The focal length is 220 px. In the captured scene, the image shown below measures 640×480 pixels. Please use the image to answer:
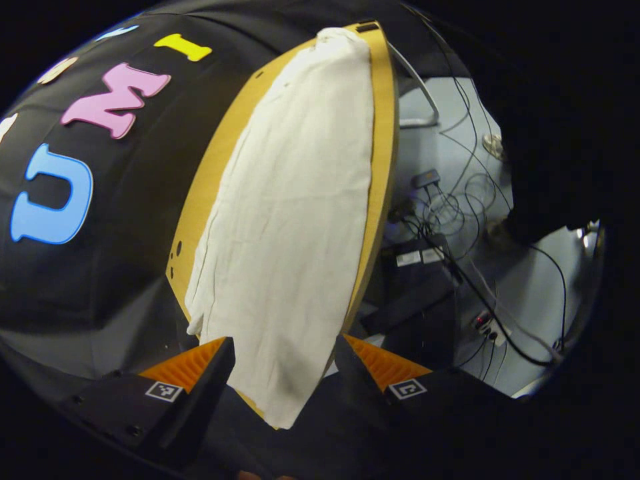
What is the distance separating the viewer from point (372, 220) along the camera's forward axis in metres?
0.18

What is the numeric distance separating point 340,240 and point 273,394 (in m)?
0.21

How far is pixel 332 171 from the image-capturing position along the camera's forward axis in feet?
0.74

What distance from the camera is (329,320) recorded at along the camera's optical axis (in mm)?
180

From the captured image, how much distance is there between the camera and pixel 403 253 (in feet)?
1.47

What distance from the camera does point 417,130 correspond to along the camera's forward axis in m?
0.85

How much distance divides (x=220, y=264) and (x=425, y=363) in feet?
1.55

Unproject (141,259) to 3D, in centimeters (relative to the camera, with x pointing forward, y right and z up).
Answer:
(58.2, -65.1, -8.2)

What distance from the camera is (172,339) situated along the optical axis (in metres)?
0.58

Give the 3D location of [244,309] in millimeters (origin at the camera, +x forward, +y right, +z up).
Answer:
(257, -98, -105)

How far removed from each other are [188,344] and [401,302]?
0.75 meters

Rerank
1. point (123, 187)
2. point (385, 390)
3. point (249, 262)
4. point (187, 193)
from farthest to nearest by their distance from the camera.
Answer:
point (187, 193) > point (123, 187) > point (249, 262) > point (385, 390)

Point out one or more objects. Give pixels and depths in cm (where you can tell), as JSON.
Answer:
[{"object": "grey floor", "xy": [523, 281]}, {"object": "wooden table", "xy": [384, 133], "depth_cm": 19.1}]

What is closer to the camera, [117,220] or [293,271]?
[293,271]

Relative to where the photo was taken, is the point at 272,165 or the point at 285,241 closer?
the point at 285,241

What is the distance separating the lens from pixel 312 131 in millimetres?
271

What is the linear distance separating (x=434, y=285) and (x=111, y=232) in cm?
93.1

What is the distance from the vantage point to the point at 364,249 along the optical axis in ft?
0.60
